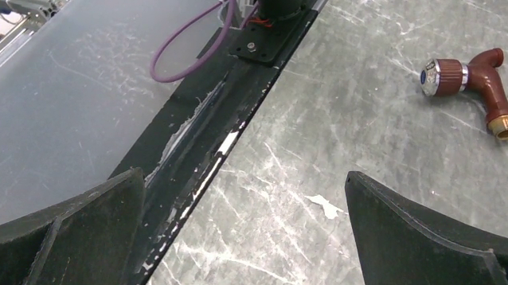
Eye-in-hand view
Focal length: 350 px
brown tap fitting in frame: Yes.
